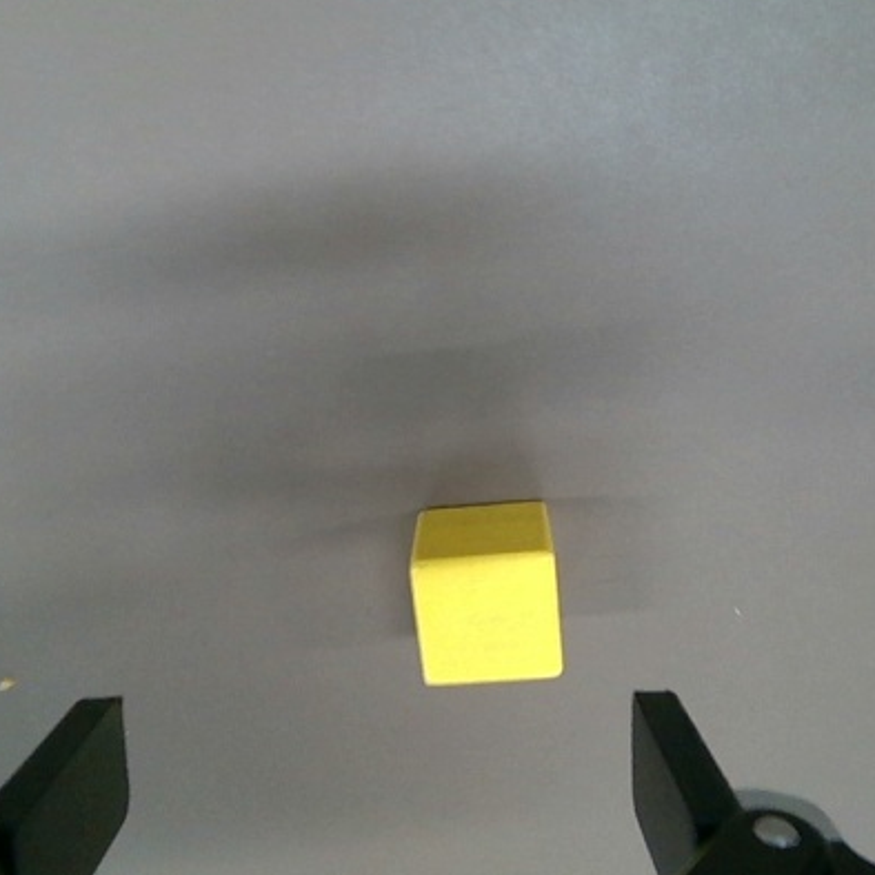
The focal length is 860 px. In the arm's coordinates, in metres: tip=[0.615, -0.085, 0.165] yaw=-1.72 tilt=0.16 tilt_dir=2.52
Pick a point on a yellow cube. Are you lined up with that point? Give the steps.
Yellow cube: pixel (483, 558)
Going straight down, the gripper lands at: (437, 432)
Error right in the image ≈ 0.018 m
Error up in the image ≈ -0.032 m
Image right, in the arm's axes = (cos(yaw), sin(yaw)) = (cos(-1.72), sin(-1.72)) = (-0.149, -0.989)
Image up, in the arm's axes = (-sin(yaw), cos(yaw)) = (0.989, -0.149)
Move = error right × image right + error up × image up = 0.018 × (-0.149, -0.989) + (-0.032) × (0.989, -0.149) = (-0.034, -0.013) m
New position = tip + move = (0.615, -0.085) + (-0.034, -0.013) = (0.581, -0.098) m
Distance to move = √((-0.034)² + (-0.013)²) = 0.036 m
Lined up (within 0.02 m)? 0.036 ≥ 0.02, so no
